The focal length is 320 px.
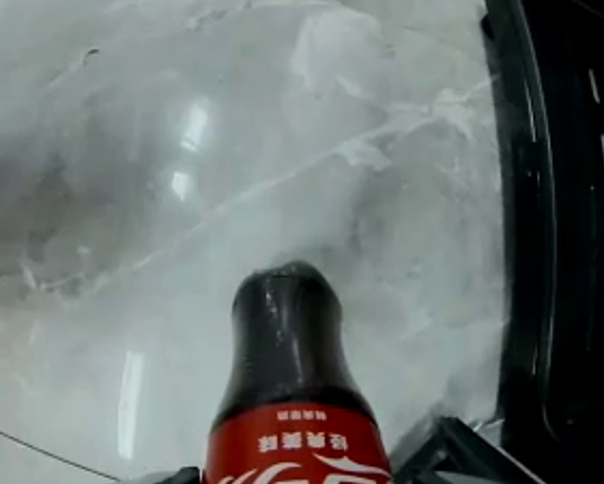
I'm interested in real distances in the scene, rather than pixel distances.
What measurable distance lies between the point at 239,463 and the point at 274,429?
13 mm

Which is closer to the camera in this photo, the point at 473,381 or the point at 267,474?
the point at 267,474

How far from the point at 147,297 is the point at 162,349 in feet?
0.123

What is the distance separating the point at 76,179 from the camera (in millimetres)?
215

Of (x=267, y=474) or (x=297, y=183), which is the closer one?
(x=267, y=474)

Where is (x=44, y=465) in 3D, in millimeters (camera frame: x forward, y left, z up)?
(183, 221, -172)

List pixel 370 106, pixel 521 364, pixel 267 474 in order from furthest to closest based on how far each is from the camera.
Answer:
1. pixel 370 106
2. pixel 521 364
3. pixel 267 474

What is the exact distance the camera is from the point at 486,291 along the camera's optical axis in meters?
0.226

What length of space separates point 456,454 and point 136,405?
0.222 meters

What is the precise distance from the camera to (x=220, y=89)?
228mm

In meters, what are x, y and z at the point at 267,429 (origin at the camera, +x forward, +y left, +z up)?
(0.072, 0.009, -0.047)

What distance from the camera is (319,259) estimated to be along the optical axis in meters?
0.220

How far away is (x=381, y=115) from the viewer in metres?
0.235

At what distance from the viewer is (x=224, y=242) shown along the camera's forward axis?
217 millimetres

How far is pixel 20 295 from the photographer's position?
0.661 feet

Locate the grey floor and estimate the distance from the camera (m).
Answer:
(151,61), 0.228 m

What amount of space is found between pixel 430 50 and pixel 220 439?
29.7cm

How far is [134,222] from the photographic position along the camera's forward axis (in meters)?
0.214
